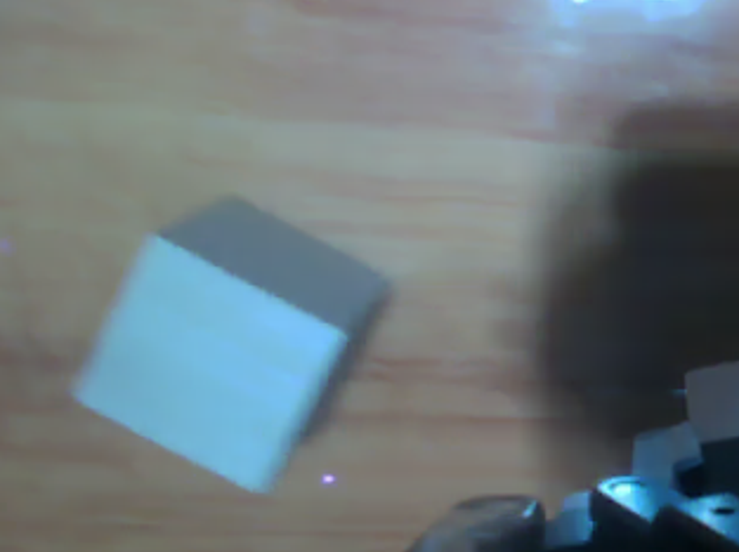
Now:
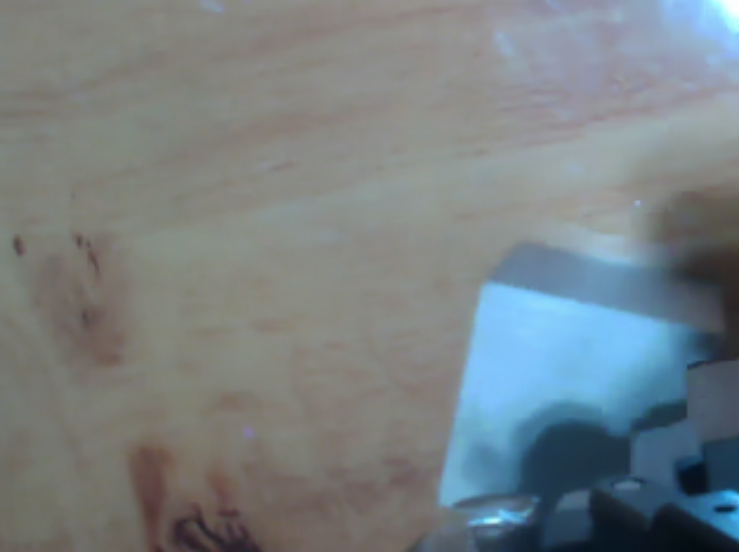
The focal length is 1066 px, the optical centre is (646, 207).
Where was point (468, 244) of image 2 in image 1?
[188, 183]
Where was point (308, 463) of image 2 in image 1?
[5, 324]
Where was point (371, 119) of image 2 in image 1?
[130, 54]
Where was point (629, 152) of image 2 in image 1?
[344, 147]
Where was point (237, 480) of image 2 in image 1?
out of view
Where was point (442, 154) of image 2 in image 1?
[185, 102]
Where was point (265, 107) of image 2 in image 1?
[40, 17]
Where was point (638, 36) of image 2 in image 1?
[376, 55]
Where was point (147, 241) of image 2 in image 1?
out of view
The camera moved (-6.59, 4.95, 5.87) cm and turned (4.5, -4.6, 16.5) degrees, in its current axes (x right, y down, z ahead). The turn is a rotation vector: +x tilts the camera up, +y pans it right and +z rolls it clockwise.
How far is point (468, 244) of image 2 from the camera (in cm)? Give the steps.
Match in image 1: (188, 183)
Lens distortion: small
Corrected for the turn = (188, 183) rotated by (-4.5, 4.6, -16.5) degrees = (306, 381)
Disparity in x = 306 − 468 = -162 px
Pixels from centre = 306 − 646 = -340 px
Depth = (focal length × move right − pixels from centre × move ahead) ÷ disparity = (1066 × (-6.59) − (-340) × 5.87) ÷ (-162) = (-7024.94 − (-1995.8)) ÷ (-162) = -5029.14 ÷ (-162) = 31.0 cm
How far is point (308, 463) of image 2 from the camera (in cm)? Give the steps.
Match in image 1: (5, 324)
Lens distortion: small
Corrected for the turn = (5, 324) rotated by (-4.5, 4.6, -16.5) degrees = (174, 564)
Disparity in x = 174 − 308 = -134 px
Pixels from centre = 174 − 646 = -472 px
Depth = (focal length × move right − pixels from centre × move ahead) ÷ disparity = (1066 × (-6.59) − (-472) × 5.87) ÷ (-134) = (-7024.94 − (-2770.64)) ÷ (-134) = -4254.3 ÷ (-134) = 31.7 cm
